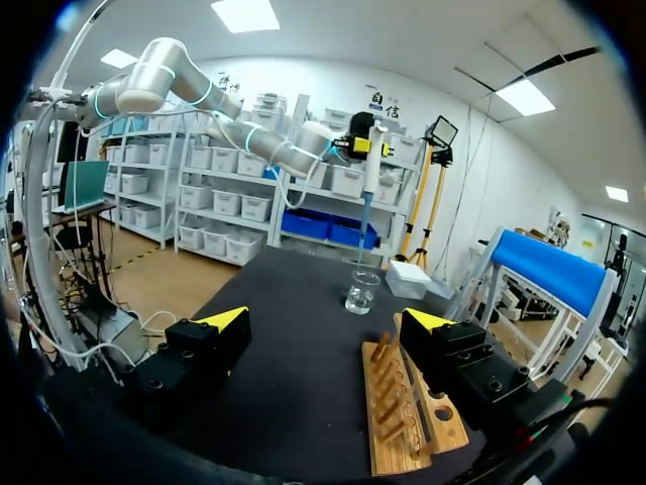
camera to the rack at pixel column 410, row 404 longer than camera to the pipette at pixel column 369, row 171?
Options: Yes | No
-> No
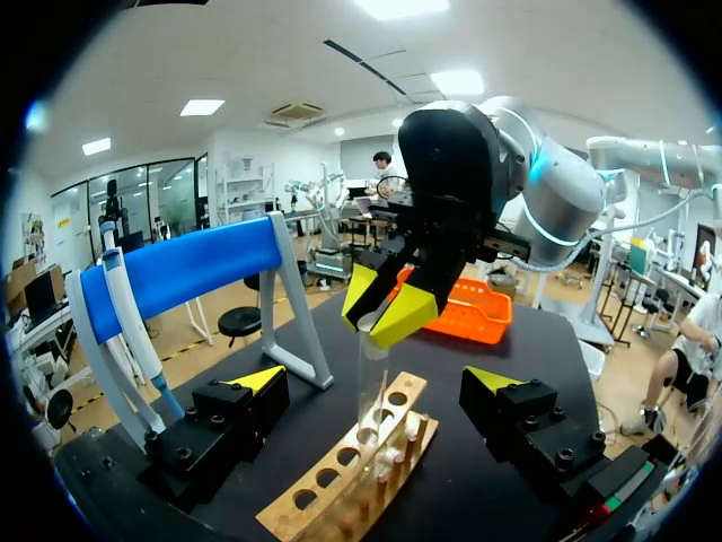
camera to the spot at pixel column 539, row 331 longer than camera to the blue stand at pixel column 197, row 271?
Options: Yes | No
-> Yes
